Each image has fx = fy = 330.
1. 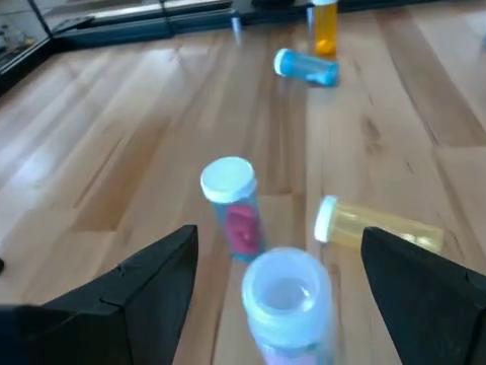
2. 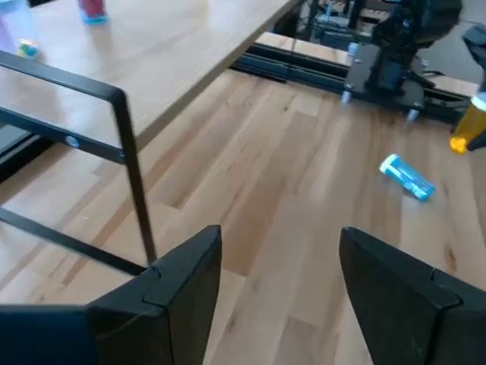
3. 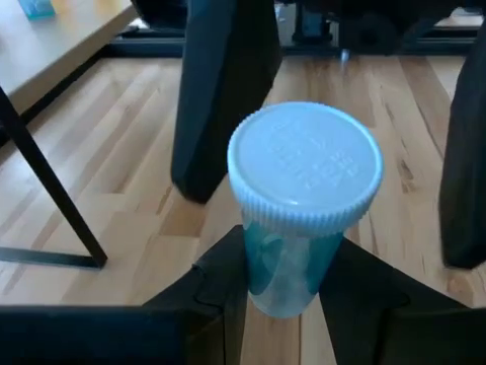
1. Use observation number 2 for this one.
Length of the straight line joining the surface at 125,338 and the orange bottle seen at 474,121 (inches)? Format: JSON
{"result_in": 14.0}
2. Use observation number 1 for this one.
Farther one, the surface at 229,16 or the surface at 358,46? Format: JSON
{"result": "surface at 229,16"}
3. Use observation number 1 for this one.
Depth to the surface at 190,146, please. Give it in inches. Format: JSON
{"result_in": 11.4}
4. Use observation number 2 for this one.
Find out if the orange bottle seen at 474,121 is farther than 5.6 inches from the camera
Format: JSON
{"result": true}
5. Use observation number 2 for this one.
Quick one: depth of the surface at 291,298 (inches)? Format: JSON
{"result_in": 11.0}
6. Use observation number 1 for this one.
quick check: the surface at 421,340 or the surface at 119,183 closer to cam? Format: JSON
{"result": "surface at 421,340"}
